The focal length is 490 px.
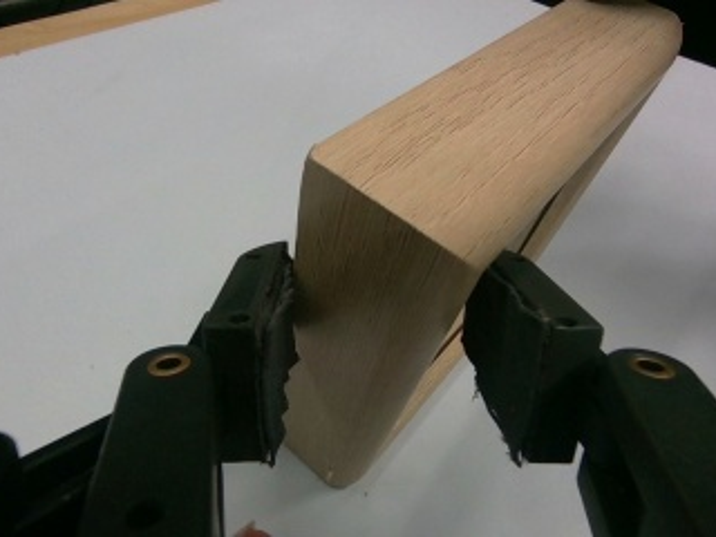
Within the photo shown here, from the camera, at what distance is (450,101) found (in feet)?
0.315

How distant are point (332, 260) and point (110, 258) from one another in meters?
0.160

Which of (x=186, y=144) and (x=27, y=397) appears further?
(x=186, y=144)

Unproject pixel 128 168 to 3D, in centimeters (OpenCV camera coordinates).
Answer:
(-12.1, -5.2, 24.8)

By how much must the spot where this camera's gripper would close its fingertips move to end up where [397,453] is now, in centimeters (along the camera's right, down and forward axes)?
(0.8, 5.6, 5.3)

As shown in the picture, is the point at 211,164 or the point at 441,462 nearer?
the point at 441,462

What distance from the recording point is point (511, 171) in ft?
0.277

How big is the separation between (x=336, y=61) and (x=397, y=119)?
289 millimetres

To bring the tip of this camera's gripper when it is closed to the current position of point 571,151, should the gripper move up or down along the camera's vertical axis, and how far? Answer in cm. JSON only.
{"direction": "up", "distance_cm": 2.9}

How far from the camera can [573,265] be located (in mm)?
239

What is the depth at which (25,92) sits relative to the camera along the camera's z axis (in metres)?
0.285

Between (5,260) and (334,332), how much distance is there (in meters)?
0.181

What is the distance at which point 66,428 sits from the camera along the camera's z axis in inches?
6.18

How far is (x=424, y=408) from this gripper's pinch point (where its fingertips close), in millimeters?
82

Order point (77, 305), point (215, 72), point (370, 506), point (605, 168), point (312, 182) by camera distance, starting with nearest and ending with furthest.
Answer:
point (312, 182), point (370, 506), point (77, 305), point (605, 168), point (215, 72)

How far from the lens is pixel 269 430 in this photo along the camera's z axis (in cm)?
7.7

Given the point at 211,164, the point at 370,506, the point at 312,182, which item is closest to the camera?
the point at 312,182

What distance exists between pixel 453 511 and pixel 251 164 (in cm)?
19.2

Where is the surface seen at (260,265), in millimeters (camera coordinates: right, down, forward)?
(-19, -1, 92)

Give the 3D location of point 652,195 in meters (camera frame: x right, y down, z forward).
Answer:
(0.168, -0.042, 0.284)

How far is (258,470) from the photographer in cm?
15.6

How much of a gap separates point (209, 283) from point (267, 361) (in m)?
0.139

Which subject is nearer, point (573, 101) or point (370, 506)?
point (573, 101)

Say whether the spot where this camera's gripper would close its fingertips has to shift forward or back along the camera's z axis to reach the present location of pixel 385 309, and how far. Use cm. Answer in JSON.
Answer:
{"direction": "back", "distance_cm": 2.9}

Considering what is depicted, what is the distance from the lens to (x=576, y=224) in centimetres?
26.0

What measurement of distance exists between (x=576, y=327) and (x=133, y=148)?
256 mm

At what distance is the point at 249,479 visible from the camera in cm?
15.4
